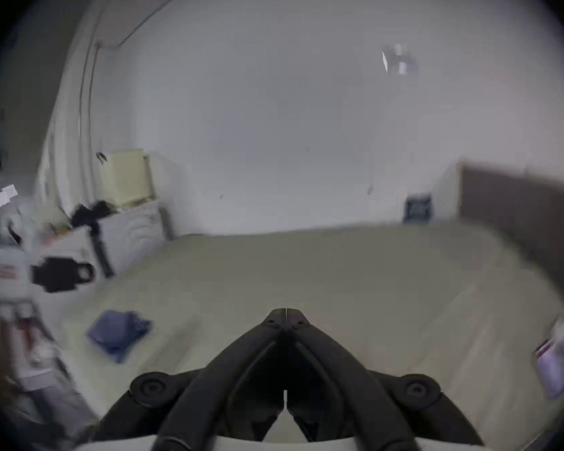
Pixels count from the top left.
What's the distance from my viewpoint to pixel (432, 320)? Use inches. about 13.5 inches
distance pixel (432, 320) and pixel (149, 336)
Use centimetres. about 76.5 centimetres
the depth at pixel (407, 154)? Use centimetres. about 88.9 centimetres
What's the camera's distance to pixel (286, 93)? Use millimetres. about 985 millimetres
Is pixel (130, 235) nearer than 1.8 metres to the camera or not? yep
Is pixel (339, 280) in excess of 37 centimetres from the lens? yep
